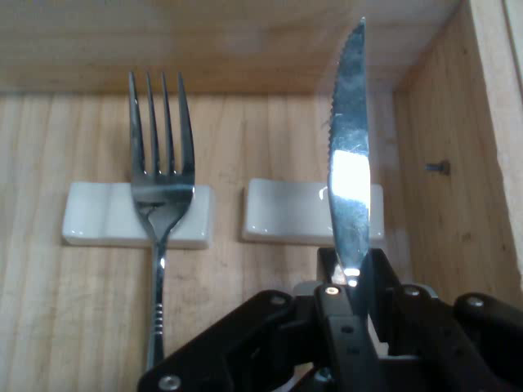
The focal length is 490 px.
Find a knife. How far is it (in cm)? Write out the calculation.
Position in the image: (349, 171)
Edges: (329, 152), (368, 152)
Span in the image = 368 − 329 = 39 px
Real span ≈ 1.3 cm
Distance from the camera = focal length × real span ÷ span in the image = 490 × 1.3 ÷ 39 = 16.3 cm
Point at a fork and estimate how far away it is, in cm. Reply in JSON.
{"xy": [162, 195], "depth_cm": 25.0}
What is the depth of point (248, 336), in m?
0.120
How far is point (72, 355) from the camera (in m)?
0.249
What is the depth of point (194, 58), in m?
0.267
